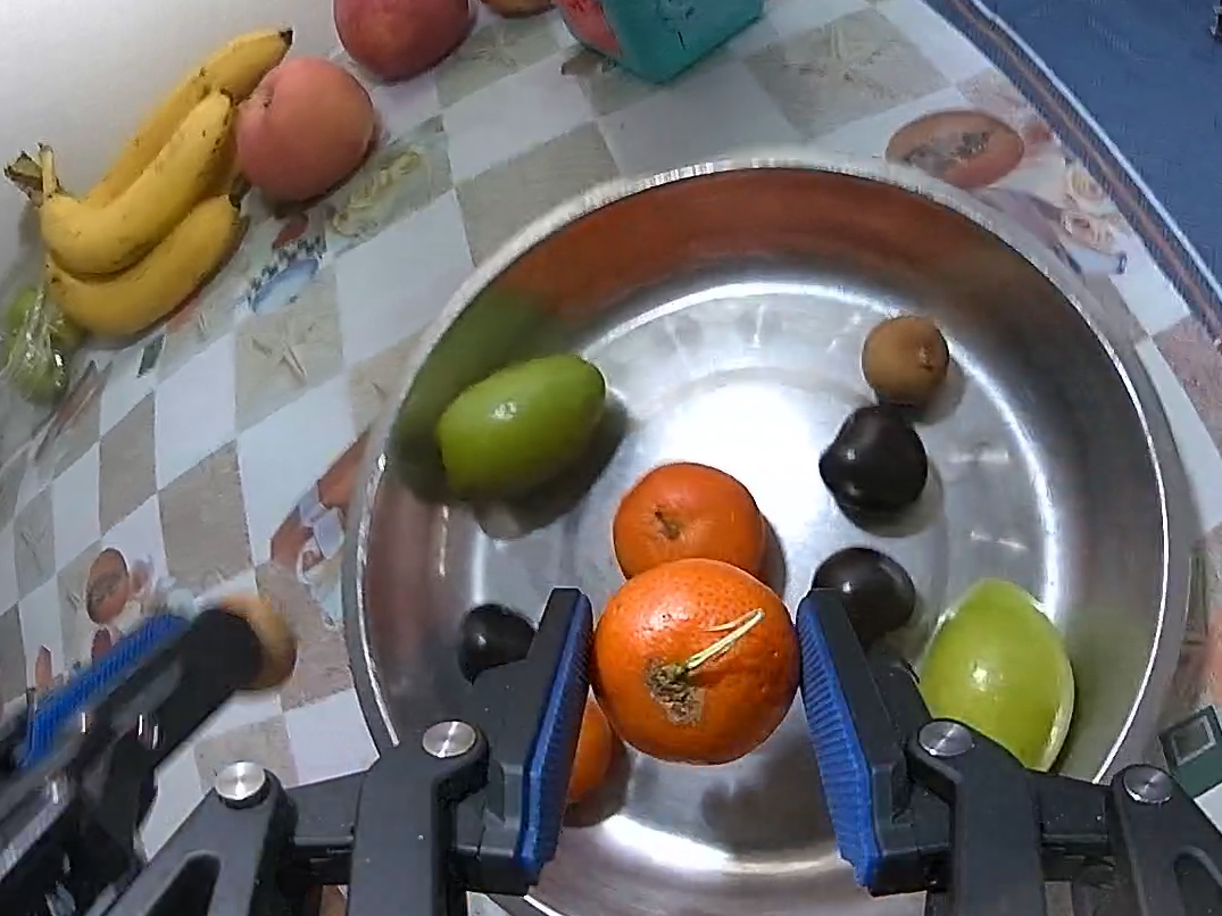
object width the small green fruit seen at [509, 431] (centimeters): 3.5
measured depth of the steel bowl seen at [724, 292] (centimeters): 22.5
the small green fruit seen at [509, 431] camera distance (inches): 7.7
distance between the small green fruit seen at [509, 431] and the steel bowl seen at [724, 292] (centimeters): 8.3
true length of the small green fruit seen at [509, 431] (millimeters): 54
